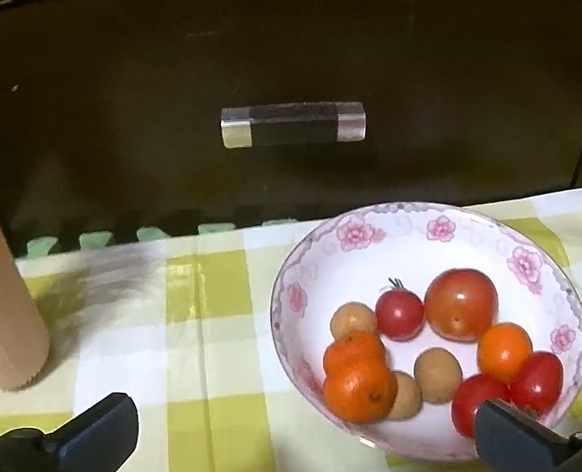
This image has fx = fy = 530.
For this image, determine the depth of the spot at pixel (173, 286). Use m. 0.345 m
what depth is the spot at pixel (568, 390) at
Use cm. 24.1 cm
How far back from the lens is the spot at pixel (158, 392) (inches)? 11.2 in
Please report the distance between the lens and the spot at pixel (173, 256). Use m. 0.364 m
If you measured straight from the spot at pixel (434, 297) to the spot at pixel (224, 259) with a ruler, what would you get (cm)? 14.7 cm
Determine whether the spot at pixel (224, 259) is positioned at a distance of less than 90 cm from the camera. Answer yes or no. yes
